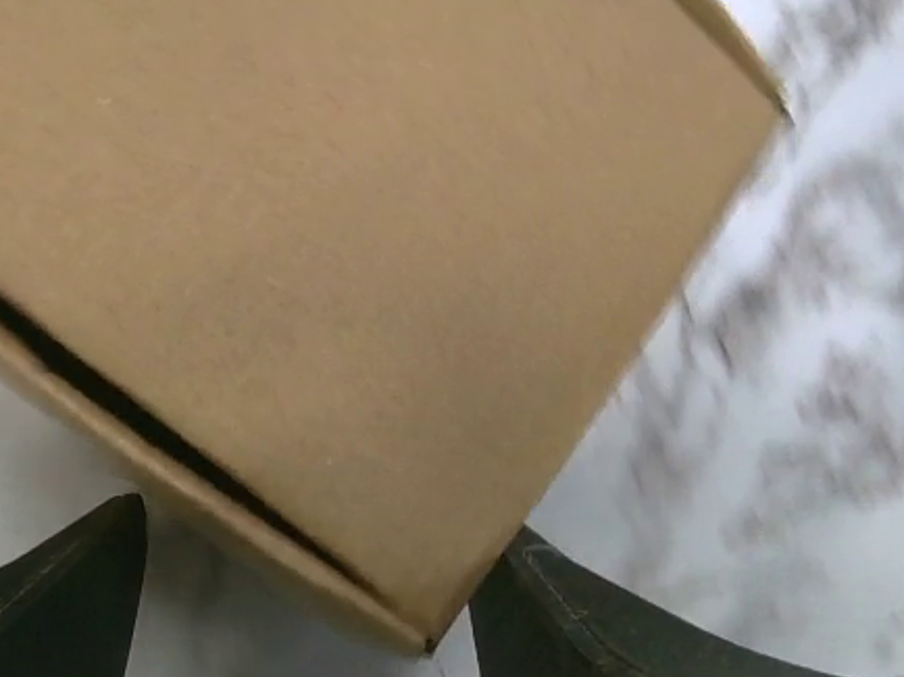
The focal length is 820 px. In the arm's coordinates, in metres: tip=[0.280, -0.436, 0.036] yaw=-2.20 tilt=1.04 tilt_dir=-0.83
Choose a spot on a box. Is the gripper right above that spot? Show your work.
Box: at (323, 203)
Going straight down, the gripper lands at: (301, 519)
Error right in the image: about -0.009 m, after correcting for the viewing angle (in raw pixels, the point is right of the landing spot)
Error up in the image: about 0.043 m
Image right, in the arm's axes = (cos(yaw), sin(yaw)) = (cos(-2.20), sin(-2.20)) = (-0.589, -0.808)
Image up, in the arm's axes = (-sin(yaw), cos(yaw)) = (0.808, -0.589)
Move = error right * image right + error up * image up = -0.009 * (-0.589, -0.808) + 0.043 * (0.808, -0.589) = (0.040, -0.018) m
New position = tip + move = (0.280, -0.436) + (0.040, -0.018) = (0.320, -0.454) m
Distance to move = sqrt(0.040^2 + (-0.018)^2) = 0.044 m
Lined up (within 0.02 m)? 0.044 >= 0.02, so no
